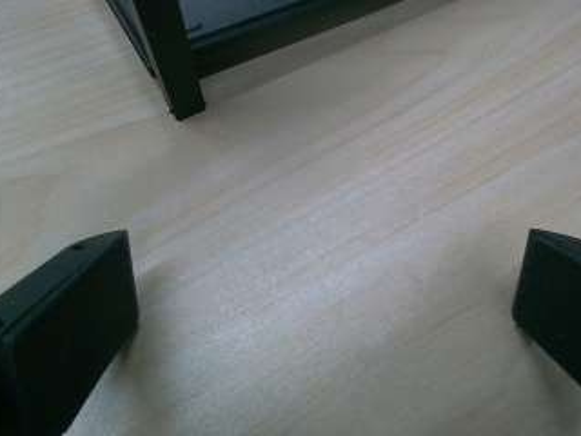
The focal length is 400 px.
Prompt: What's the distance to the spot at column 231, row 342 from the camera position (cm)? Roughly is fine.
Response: I'd say 12 cm.

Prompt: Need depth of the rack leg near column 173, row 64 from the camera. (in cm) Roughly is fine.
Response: 15 cm from the camera.

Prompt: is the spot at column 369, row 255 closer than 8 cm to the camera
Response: No.

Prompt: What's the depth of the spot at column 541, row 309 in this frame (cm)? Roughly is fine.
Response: It's about 9 cm away.

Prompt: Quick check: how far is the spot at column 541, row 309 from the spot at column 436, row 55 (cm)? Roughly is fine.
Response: 14 cm

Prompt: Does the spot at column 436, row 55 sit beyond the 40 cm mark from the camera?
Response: No.

